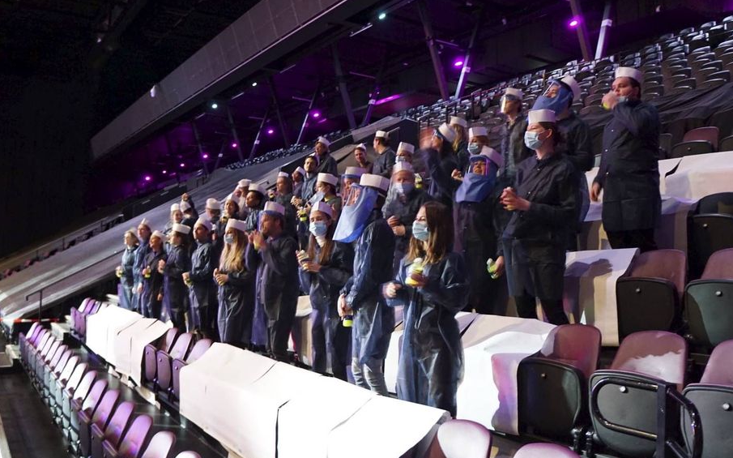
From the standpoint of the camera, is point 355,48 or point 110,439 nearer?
point 110,439

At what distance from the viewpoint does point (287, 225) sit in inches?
226

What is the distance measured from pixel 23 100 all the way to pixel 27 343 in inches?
688

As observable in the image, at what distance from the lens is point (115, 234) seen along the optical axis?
45.6 feet

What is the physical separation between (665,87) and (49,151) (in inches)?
841

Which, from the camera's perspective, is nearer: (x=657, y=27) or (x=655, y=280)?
(x=655, y=280)

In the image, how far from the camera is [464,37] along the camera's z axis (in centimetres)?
1897

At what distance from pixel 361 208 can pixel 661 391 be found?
2.21 meters

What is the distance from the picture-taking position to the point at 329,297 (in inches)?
160

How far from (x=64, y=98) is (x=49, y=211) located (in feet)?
14.1

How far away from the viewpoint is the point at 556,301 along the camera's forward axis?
3332 mm

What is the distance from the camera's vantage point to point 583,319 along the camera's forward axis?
3.60m

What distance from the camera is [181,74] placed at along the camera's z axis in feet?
61.1

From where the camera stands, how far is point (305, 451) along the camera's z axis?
2.87 meters

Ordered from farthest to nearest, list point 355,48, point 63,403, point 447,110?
point 355,48
point 447,110
point 63,403

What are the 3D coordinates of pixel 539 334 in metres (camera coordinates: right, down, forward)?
(0.93, 0.56, 3.15)

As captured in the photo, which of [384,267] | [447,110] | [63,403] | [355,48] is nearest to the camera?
[384,267]

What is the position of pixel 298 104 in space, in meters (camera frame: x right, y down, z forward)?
(-3.00, -5.50, 26.07)

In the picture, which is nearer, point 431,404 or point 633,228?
point 431,404

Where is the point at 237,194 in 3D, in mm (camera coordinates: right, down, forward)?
(-1571, -425, 7225)

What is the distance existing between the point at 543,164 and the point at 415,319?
4.19 feet

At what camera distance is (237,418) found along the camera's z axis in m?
3.62

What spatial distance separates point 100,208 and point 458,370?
2356cm
